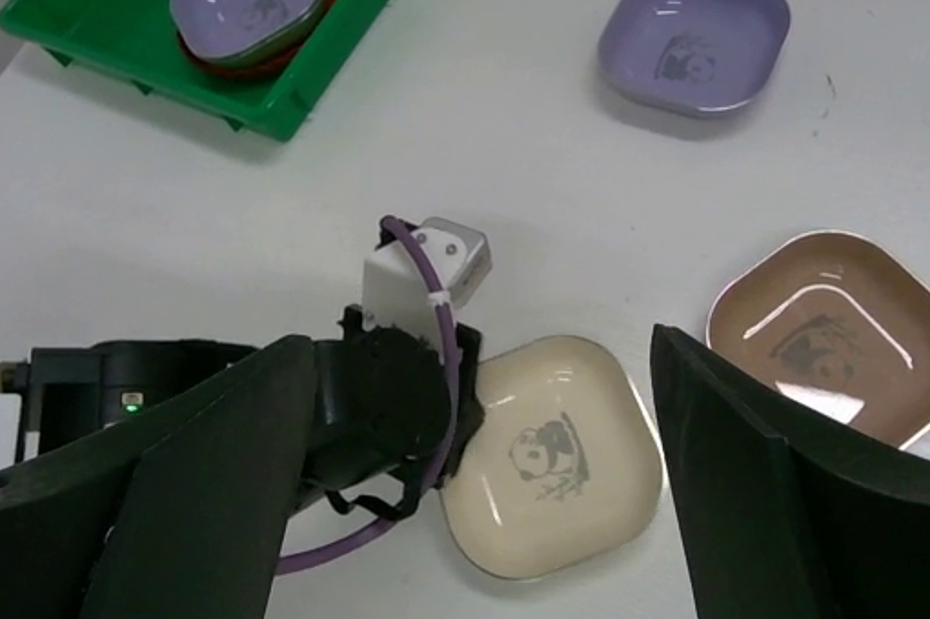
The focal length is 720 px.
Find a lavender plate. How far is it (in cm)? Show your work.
Pixel: (692, 39)
Edges: (613, 18), (774, 61)
Size in the image = sqrt((774 - 613)^2 + (61 - 18)^2) = 167 px
Actual size ≈ 13.9 cm
Distance = focal length * actual size / size in the image = 720 * 13.9 / 167 = 59.9 cm
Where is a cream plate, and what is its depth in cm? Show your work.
Pixel: (559, 483)
Edges: (504, 356), (583, 558)
Size in the image = sqrt((583 - 504)^2 + (558 - 356)^2) = 217 px
Actual size ≈ 14.7 cm
Distance = focal length * actual size / size in the image = 720 * 14.7 / 217 = 48.8 cm
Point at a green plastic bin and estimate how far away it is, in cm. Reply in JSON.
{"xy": [93, 6], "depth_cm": 78.7}
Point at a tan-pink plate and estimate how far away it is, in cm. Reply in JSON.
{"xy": [828, 321], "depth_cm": 49.6}
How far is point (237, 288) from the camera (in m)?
0.601
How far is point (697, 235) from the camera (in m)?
0.547
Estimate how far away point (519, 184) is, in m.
0.595
